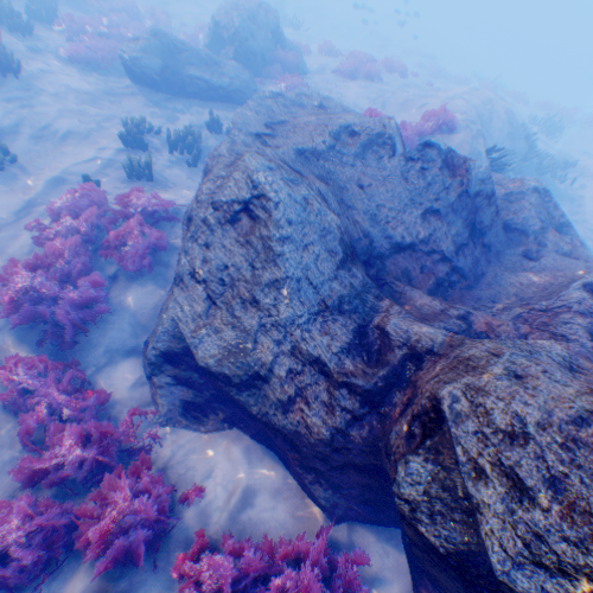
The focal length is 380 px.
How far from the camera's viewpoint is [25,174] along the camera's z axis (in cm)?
1104

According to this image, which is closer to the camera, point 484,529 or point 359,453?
point 484,529

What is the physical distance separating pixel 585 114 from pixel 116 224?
1608 inches

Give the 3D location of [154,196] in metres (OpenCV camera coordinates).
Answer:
(-3.36, -2.35, 9.45)

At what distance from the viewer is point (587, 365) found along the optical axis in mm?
3742

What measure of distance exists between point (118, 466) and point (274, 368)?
277cm

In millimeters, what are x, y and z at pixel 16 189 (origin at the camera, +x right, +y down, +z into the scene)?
(-7358, -2772, 10621)

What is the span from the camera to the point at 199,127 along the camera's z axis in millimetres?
14458

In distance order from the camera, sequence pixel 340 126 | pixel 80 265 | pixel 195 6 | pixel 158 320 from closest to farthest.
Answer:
pixel 158 320 < pixel 80 265 < pixel 340 126 < pixel 195 6

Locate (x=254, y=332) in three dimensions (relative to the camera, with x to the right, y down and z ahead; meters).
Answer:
(-0.60, 0.55, 5.55)

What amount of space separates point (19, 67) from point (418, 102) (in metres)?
14.7

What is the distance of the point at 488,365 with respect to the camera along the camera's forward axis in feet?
12.1

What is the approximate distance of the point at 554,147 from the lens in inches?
1039

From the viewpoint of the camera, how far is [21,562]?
4504mm

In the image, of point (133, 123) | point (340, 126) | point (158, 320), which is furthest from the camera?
point (133, 123)

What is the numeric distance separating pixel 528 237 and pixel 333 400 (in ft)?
20.4

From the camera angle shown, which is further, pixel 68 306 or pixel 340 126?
pixel 340 126

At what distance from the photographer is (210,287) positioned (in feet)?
20.4

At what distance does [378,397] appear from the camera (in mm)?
4766

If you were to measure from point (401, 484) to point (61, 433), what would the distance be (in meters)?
5.13

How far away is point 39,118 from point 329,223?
1126 cm

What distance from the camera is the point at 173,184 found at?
11679 millimetres

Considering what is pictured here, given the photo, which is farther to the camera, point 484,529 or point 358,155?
point 358,155
